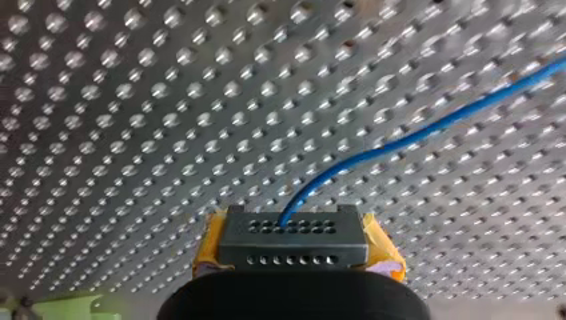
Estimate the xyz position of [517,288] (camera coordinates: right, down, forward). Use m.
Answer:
(0.189, 0.096, 0.328)

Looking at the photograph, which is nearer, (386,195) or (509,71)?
(509,71)

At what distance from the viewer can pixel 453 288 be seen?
13.14 inches

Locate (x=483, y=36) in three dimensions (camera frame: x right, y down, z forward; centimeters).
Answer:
(9.2, -6.2, 18.7)

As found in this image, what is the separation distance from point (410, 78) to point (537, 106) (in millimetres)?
69

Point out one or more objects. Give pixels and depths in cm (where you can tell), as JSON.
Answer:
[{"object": "blue cable", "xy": [401, 140]}, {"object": "black perforated block", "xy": [294, 243], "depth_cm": 11.1}]

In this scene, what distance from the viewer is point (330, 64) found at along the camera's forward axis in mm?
202

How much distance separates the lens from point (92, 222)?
0.305 meters

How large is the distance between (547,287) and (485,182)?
14.4 centimetres

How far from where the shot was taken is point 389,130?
0.745ft

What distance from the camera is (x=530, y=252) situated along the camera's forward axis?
295 millimetres

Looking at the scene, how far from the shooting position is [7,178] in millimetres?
277

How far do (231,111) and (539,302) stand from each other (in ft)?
1.006

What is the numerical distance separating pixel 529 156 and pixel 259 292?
21.6 cm

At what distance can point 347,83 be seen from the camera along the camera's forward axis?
208 millimetres

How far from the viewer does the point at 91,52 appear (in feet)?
0.678

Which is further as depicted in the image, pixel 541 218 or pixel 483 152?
pixel 541 218

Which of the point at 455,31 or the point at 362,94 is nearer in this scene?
the point at 455,31
